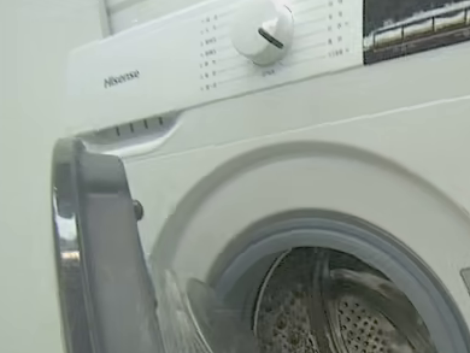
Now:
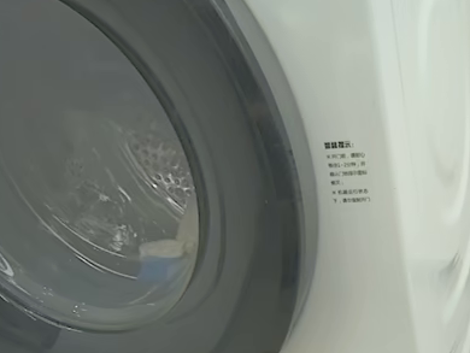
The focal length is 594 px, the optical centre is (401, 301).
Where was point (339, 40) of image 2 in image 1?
out of view
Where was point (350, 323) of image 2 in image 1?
out of view
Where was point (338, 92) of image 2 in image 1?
out of view
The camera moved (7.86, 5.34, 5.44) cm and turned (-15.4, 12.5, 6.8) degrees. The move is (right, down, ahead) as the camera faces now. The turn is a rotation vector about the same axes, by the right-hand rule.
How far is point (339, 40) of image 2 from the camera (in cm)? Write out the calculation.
Match in image 1: out of view, so can't triangulate
Depth by eye: about 37.7 cm
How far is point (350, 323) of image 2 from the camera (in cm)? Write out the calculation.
Match in image 1: out of view, so can't triangulate
Depth by eye: about 48.3 cm
